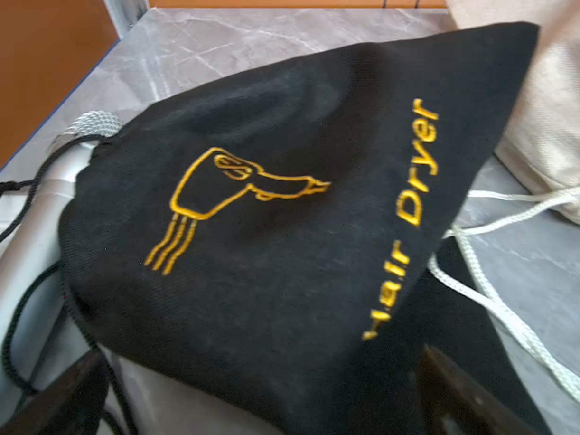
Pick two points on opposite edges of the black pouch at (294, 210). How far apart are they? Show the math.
Real size ≈ 14.6 cm
Edges: (90, 162), (437, 245)
Apparent size = √((437 - 90)² + (245 - 162)²) = 357 px
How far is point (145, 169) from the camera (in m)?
0.134
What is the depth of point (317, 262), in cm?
10.3
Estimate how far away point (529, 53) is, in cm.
15.3
